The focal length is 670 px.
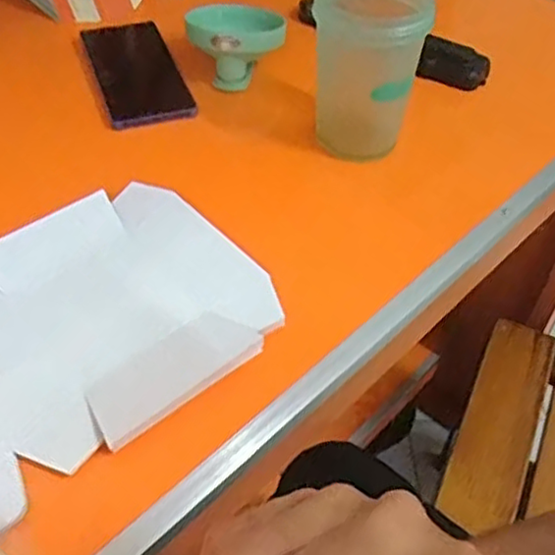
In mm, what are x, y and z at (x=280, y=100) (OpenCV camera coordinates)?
(3, -174, 648)

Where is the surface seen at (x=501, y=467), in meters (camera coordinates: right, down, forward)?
(0.272, 0.230, 0.809)

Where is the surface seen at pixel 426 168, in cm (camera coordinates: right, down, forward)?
(20.4, -14.9, 89.6)

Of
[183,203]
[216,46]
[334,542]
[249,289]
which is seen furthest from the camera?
[216,46]

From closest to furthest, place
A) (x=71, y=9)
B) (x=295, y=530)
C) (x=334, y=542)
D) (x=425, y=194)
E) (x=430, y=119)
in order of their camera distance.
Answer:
(x=334, y=542)
(x=295, y=530)
(x=71, y=9)
(x=430, y=119)
(x=425, y=194)

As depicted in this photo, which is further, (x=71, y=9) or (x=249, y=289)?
(x=71, y=9)

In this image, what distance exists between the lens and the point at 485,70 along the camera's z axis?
66.1 cm

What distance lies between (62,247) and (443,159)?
57.5 cm

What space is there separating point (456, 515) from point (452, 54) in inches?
20.09

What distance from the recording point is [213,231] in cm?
46.9

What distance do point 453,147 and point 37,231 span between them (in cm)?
58.4

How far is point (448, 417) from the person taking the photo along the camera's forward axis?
4.481ft

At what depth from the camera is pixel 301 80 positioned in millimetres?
632

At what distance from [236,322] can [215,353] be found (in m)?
0.024

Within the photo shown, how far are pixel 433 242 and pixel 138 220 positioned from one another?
2.026ft

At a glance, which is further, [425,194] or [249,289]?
[425,194]

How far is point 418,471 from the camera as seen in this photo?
124.2 cm

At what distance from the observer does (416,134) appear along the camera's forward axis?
854 mm

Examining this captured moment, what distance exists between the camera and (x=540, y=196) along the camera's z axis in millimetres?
527

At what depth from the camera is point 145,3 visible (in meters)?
0.730

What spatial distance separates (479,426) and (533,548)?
52.0cm

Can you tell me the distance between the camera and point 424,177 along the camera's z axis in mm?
907
